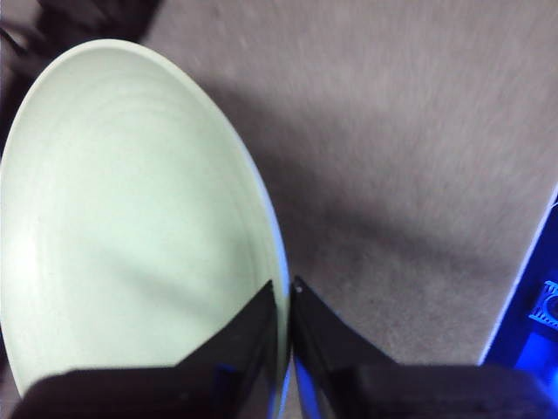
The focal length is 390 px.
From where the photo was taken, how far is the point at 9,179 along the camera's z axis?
20.2 cm

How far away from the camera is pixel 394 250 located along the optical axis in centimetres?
23.9

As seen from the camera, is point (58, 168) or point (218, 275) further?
point (58, 168)

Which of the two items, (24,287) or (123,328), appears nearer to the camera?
(123,328)

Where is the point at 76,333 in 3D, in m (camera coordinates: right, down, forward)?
(-0.107, 0.063, 0.203)

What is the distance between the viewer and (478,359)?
21.6cm

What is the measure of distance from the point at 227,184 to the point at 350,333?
0.267 ft

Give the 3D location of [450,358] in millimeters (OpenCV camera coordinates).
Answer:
(91, 82, 221)

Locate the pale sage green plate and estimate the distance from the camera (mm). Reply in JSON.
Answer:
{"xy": [132, 227], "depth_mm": 187}

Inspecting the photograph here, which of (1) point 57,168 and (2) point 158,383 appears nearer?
(2) point 158,383

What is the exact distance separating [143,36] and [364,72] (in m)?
0.19

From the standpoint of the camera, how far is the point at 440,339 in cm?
22.4

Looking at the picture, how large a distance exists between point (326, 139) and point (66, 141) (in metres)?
0.15

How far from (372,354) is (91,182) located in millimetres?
166

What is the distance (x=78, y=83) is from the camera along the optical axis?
0.558ft

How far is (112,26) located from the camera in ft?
1.05

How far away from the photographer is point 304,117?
0.27 metres

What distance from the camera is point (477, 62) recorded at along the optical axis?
0.24m
